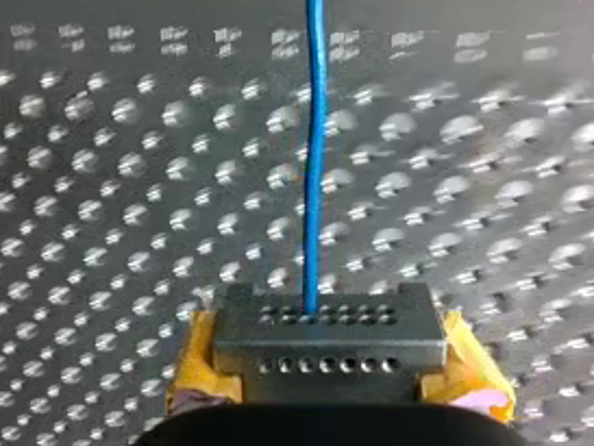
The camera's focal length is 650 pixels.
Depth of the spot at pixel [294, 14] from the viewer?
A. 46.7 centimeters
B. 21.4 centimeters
B.
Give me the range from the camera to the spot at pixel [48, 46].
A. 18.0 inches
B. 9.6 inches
B.
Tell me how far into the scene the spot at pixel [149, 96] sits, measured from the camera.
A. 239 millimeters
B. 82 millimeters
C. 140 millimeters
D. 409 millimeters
A.
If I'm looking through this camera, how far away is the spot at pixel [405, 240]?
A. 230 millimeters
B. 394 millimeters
A.
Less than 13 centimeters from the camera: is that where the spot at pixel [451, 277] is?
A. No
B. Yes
A.
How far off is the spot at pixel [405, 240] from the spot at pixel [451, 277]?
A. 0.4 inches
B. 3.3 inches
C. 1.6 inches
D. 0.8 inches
D.
